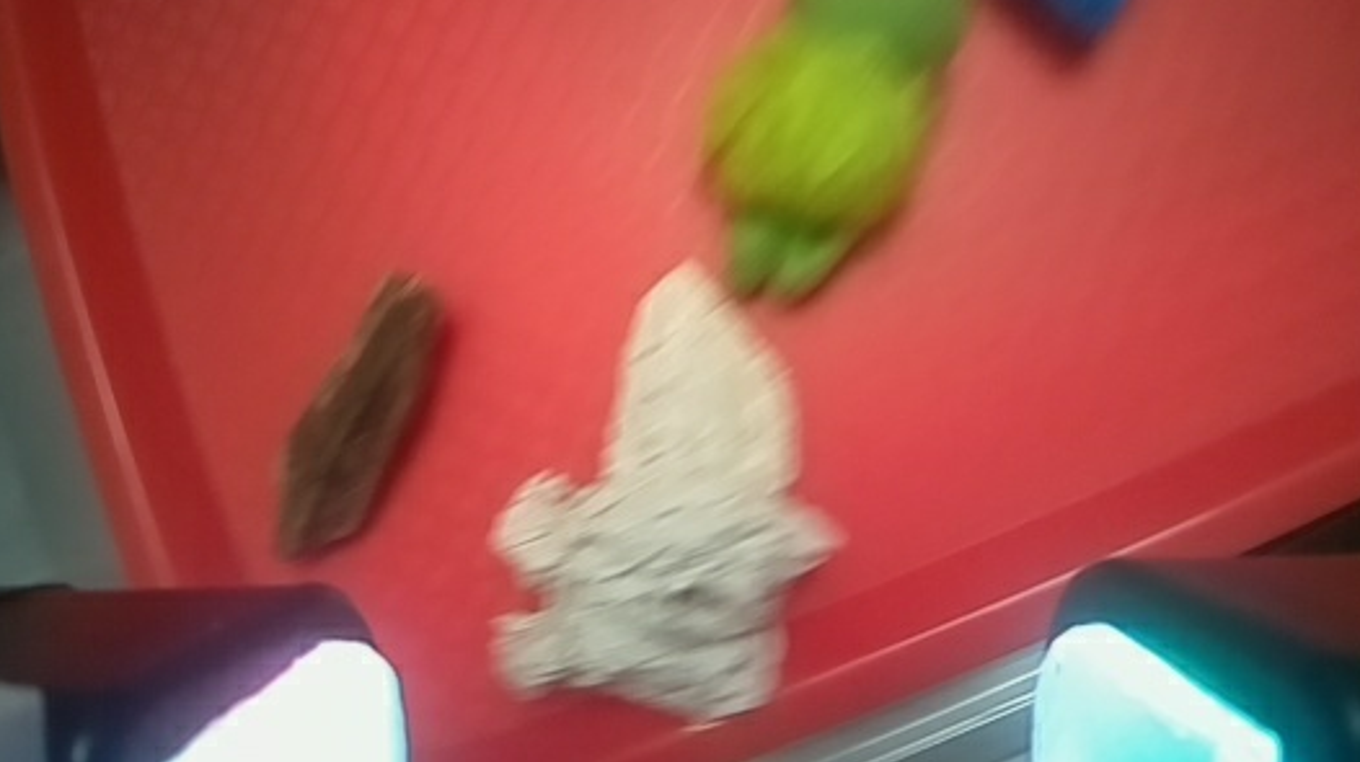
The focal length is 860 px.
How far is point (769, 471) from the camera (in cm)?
20.6
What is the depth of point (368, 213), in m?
0.232
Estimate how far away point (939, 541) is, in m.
0.211
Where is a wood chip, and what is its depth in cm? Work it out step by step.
Position in the image: (347, 440)
Opposite edges: (289, 559), (421, 284)
Apparent span = sqrt((421 - 289)^2 + (559 - 284)^2) = 305 px
Physical span ≈ 8.0 cm
Depth = focal length * physical span / apparent span = 860 * 8.0 / 305 = 22.6 cm
